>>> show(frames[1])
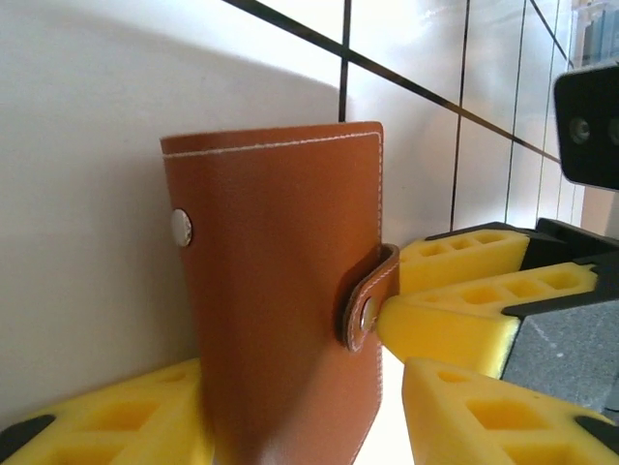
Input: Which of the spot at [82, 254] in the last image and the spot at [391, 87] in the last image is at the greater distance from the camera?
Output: spot at [391, 87] in the last image
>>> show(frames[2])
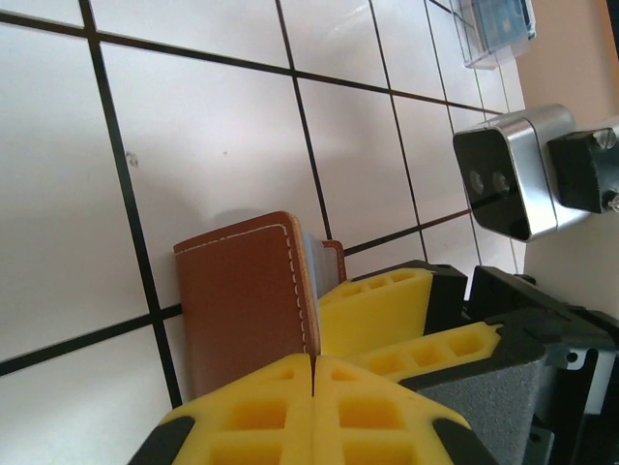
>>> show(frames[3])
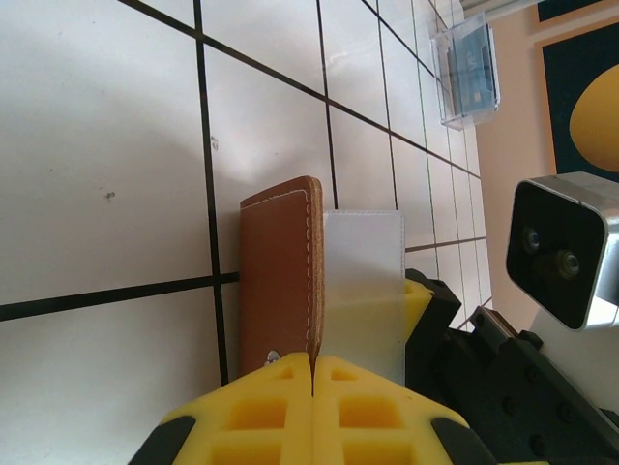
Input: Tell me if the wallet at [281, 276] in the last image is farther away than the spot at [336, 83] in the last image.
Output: No.
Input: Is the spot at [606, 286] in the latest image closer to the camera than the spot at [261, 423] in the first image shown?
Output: No.
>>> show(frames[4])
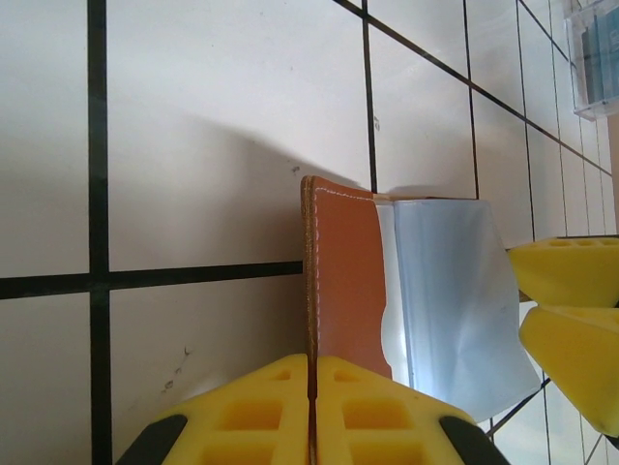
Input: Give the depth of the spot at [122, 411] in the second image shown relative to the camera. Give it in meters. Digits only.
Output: 0.121
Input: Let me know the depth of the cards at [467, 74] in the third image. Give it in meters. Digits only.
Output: 0.455
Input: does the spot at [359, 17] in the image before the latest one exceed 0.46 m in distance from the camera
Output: No.
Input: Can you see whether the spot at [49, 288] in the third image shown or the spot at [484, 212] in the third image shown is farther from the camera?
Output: spot at [484, 212] in the third image shown
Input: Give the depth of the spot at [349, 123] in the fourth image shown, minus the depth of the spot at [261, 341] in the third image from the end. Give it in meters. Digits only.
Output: 0.036
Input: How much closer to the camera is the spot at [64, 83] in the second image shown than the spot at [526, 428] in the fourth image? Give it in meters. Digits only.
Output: 0.130
